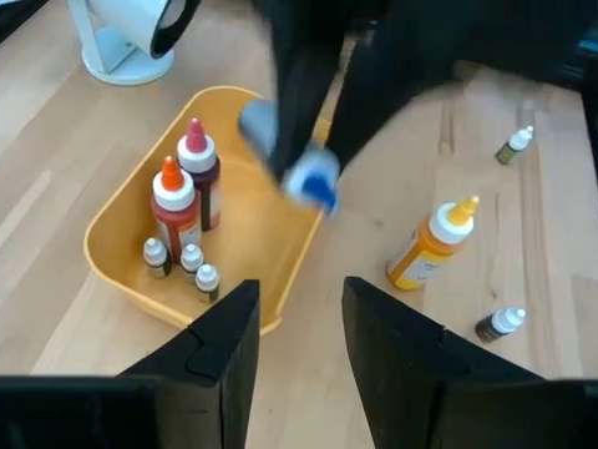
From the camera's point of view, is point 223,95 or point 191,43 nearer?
point 223,95

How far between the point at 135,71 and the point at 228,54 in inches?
4.74

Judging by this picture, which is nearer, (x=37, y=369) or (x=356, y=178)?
(x=37, y=369)

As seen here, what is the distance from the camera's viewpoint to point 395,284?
37.0 centimetres

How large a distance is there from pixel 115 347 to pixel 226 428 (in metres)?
0.27

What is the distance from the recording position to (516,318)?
0.33 meters

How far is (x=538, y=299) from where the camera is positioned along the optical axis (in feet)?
1.28

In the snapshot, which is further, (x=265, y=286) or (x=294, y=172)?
(x=265, y=286)

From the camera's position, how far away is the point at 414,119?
1.624ft

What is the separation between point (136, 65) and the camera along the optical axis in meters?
0.45

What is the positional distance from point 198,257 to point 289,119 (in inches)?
6.05

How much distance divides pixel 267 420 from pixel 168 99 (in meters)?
0.35

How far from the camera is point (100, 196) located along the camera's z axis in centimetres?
36.4

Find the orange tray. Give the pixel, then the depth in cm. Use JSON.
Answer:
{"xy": [121, 225], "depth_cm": 28.6}

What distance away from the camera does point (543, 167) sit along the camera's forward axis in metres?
0.49

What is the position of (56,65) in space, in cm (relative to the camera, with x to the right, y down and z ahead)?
(-27.9, -18.3, 44.2)

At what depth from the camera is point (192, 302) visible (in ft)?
1.06

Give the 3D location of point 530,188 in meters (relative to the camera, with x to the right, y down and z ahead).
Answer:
(0.255, -0.039, 0.466)
